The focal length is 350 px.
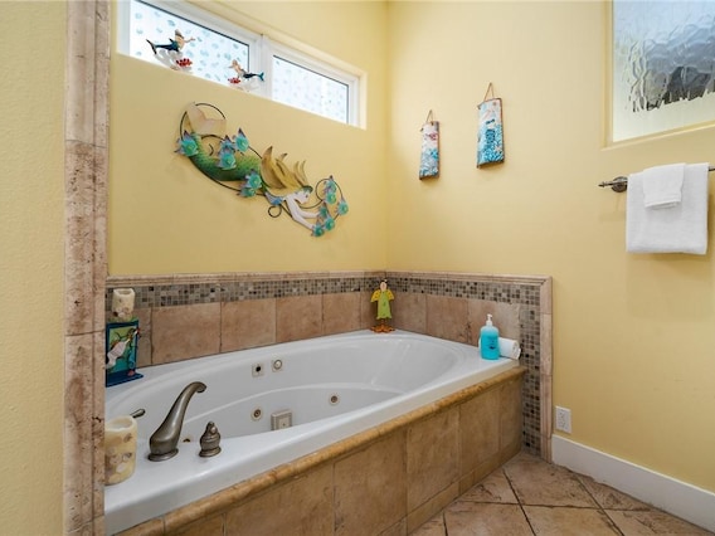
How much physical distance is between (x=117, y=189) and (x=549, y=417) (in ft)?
7.78

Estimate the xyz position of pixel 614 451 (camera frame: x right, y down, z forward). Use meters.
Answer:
(1.17, 0.83, 1.54)

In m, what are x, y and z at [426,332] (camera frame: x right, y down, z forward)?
(0.47, 0.44, 2.36)

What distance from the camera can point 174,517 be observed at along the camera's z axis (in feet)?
2.56

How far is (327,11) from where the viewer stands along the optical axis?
7.79 feet

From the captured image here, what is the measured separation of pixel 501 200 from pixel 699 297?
97 cm

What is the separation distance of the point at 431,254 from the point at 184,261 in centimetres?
149

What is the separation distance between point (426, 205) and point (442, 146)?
397 mm

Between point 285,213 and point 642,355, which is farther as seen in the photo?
point 285,213

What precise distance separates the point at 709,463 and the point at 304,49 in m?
2.97

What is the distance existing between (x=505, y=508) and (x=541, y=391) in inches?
23.8

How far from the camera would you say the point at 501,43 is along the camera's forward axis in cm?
197

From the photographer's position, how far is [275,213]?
7.00 feet

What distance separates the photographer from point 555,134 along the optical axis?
5.74 feet

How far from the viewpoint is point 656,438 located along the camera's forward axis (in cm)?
143

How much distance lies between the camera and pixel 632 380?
149 cm

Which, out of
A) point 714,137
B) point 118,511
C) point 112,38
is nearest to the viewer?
point 118,511

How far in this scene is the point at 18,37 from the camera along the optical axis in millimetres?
492

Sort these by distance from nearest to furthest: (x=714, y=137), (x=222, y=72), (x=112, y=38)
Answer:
(x=714, y=137) < (x=112, y=38) < (x=222, y=72)

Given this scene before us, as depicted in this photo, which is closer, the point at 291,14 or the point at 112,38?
the point at 112,38

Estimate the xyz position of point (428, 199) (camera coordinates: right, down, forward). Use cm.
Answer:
(49, -47, 239)

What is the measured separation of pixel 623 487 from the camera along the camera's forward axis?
1.50m

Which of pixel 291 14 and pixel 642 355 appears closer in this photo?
pixel 642 355
